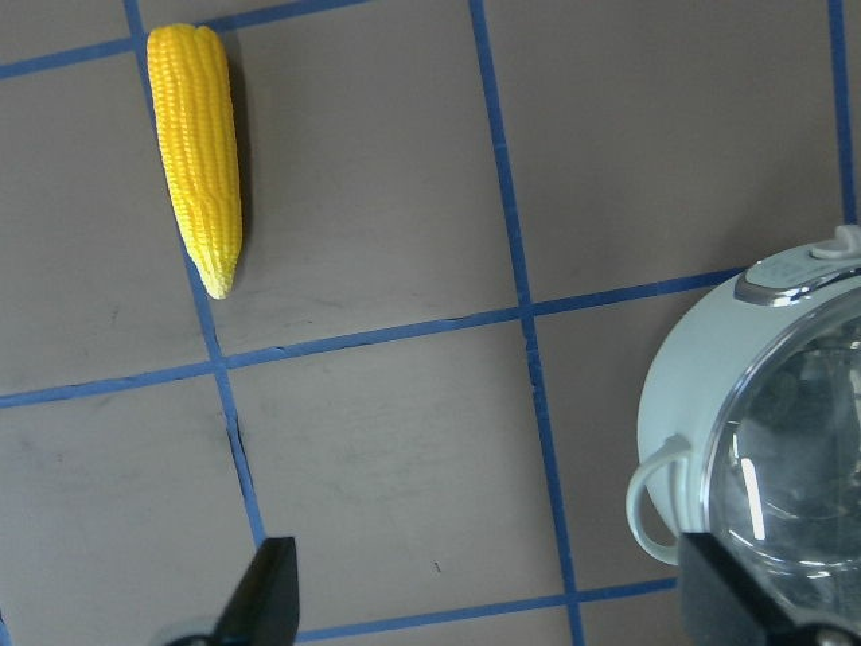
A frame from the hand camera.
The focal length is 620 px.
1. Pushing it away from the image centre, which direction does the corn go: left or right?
left
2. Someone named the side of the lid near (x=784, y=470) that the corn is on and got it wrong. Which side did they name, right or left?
right
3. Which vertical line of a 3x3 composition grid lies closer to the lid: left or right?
right
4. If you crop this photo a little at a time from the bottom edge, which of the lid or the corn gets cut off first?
the lid
